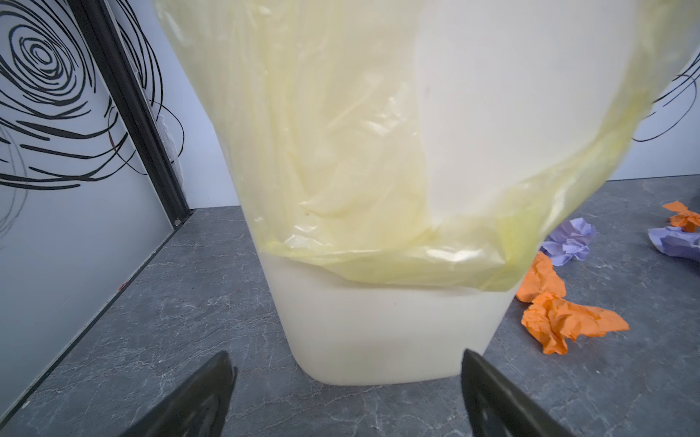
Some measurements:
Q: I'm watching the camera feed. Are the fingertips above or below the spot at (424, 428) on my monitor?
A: The fingertips appear above the spot at (424, 428) in the photo.
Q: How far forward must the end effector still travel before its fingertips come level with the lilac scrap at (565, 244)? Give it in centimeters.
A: Something like 19.2 centimeters.
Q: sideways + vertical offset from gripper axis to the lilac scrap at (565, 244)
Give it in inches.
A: Move 10.7 inches right and 2.7 inches down.
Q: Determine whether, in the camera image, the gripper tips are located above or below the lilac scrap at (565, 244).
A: In the camera image, the gripper tips are below the lilac scrap at (565, 244).
